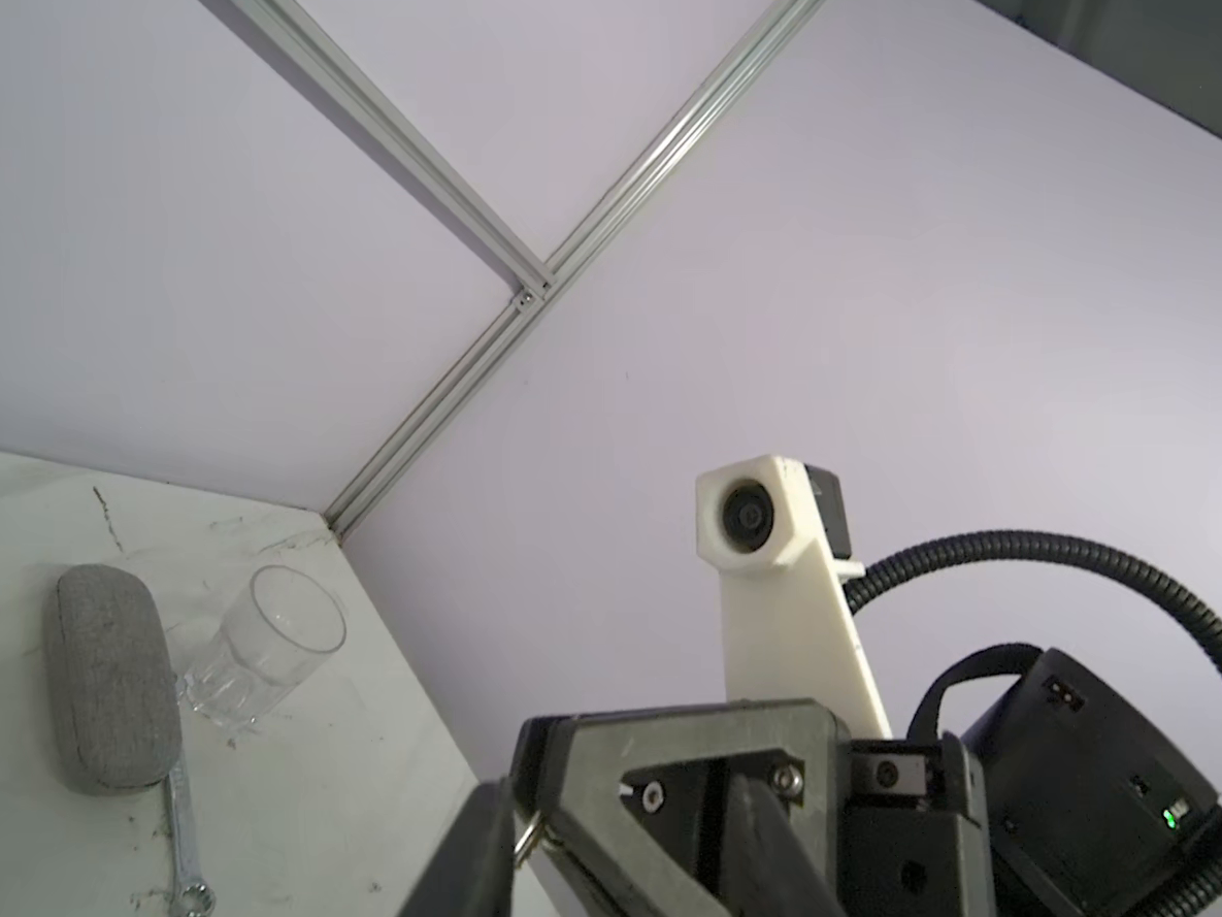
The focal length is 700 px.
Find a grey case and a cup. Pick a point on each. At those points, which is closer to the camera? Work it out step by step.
Grey case: at (114, 711), depth: about 42.3 cm
Cup: at (279, 633), depth: about 50.1 cm
Depths: 42.3 < 50.1
Answer: grey case
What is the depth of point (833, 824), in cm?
16.6
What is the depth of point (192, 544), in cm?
63.8
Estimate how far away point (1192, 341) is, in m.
0.66
